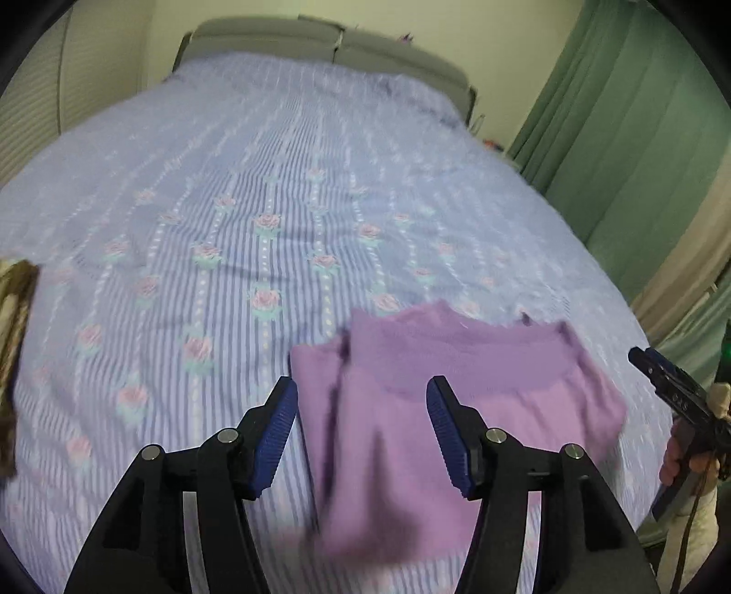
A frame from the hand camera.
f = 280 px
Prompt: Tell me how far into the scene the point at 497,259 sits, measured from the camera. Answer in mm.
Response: 372 millimeters.

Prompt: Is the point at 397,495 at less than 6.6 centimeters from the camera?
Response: No.

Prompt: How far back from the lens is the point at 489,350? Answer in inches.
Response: 10.2 inches.

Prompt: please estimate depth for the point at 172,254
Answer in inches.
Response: 8.1 inches.

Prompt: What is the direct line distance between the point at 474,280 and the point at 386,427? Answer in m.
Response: 0.214 meters.

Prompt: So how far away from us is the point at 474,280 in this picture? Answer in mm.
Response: 319 millimeters.

